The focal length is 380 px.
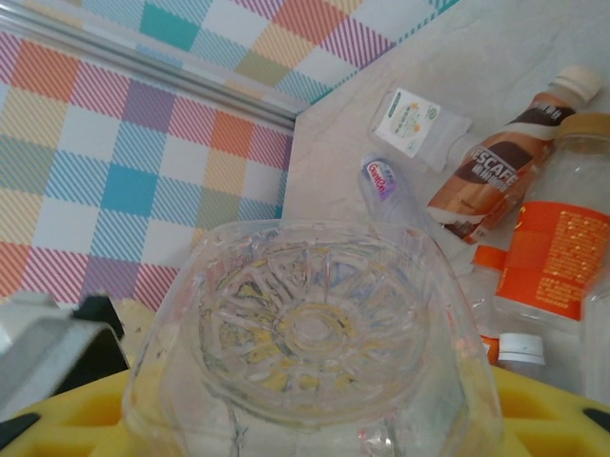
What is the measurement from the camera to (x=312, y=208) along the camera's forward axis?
682mm

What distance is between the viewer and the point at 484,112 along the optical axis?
39.7cm

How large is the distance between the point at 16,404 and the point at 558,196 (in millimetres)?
339

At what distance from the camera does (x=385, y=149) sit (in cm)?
45.3

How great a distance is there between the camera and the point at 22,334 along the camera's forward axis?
11.4 centimetres

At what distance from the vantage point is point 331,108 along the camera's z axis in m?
0.70

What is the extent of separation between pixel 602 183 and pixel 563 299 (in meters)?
0.11

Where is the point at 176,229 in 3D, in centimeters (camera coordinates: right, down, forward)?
(-24.6, 0.0, 74.4)

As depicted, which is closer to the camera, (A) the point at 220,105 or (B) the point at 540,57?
(B) the point at 540,57

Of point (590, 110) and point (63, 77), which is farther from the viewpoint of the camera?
point (63, 77)

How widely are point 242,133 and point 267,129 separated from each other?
0.210 feet

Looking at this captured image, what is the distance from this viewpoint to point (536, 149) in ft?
1.00

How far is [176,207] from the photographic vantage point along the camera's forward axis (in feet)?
2.45

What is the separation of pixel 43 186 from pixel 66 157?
0.06 m

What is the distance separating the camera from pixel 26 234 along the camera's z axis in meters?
0.62

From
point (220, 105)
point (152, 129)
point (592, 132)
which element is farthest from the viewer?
point (220, 105)

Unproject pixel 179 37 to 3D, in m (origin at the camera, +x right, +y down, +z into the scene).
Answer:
(-0.211, -0.337, 0.650)

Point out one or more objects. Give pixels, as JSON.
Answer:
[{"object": "clear bottle", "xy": [310, 333]}]
